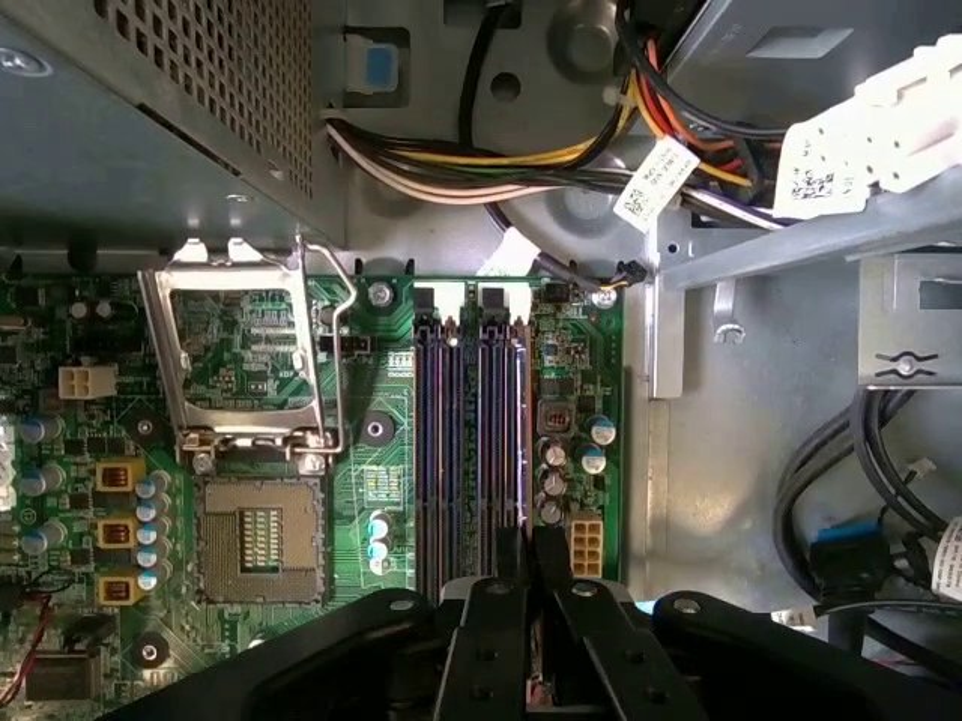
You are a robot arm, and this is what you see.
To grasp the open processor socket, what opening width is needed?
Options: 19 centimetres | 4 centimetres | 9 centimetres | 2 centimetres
4 centimetres
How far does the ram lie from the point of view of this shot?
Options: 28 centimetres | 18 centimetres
18 centimetres
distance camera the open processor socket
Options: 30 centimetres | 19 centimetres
19 centimetres
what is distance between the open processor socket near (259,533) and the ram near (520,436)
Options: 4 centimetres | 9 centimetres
9 centimetres
